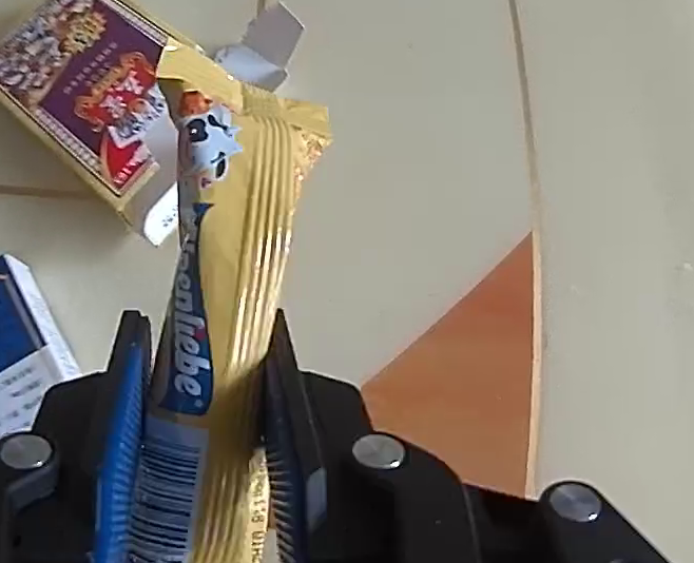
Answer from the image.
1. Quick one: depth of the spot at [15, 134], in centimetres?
21 centimetres
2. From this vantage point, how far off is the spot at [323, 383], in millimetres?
106 millimetres
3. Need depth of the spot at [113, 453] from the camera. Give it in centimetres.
8 centimetres
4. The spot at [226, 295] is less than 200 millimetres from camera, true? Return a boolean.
true
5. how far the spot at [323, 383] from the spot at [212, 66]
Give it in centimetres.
7 centimetres
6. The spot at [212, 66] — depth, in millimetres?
124 millimetres
